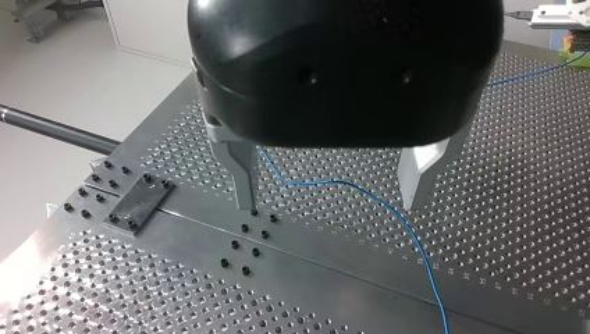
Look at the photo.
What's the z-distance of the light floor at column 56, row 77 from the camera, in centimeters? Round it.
192 cm
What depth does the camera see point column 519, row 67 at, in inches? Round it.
35 in
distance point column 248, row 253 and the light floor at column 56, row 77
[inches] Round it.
71 in
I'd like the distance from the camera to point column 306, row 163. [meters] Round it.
0.67 m
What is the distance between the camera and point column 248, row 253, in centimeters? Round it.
56 cm
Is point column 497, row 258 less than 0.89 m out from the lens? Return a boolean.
true
